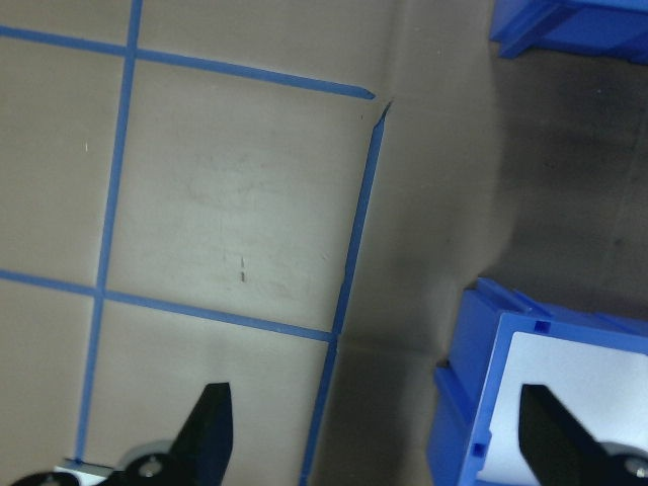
Q: How far from the surface at (365,216) is the surface at (599,268)?
A: about 0.204 m
Q: Guess how far the surface at (400,95) is from the lens.
A: about 0.377 m
Q: What is the depth value of the surface at (550,163)?
A: about 0.383 m
